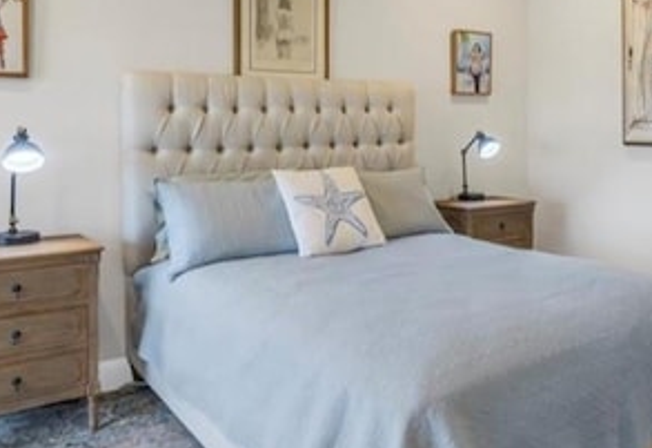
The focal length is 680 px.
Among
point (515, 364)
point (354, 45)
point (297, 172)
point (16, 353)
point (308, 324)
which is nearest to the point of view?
point (515, 364)

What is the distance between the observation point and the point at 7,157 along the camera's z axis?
2.85 meters

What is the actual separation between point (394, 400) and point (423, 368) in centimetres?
13

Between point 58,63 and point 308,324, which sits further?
point 58,63

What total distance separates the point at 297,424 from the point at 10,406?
1.43 meters

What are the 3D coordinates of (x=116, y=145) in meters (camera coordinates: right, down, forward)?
(-0.96, -0.38, 3.35)

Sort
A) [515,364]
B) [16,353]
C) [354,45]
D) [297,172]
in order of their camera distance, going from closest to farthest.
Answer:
[515,364] → [16,353] → [297,172] → [354,45]

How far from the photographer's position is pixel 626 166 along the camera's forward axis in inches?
159

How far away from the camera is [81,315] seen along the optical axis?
2.90 metres

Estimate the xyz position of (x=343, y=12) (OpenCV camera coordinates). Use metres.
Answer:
(0.12, -1.24, 3.90)

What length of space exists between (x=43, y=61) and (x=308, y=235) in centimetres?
139

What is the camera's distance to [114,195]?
3.36m

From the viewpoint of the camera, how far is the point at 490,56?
4506 mm

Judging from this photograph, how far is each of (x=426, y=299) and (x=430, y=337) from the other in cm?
37

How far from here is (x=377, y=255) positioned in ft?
9.90

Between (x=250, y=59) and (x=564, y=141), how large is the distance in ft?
7.26

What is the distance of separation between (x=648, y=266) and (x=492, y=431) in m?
2.79

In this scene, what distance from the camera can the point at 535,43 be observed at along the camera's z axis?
461cm

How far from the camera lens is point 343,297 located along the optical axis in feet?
7.53

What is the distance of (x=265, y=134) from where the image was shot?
359cm

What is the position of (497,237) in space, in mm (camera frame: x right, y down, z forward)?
(1077, 79, 4126)

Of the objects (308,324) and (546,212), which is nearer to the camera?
(308,324)

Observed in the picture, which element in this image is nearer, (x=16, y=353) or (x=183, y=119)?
(x=16, y=353)
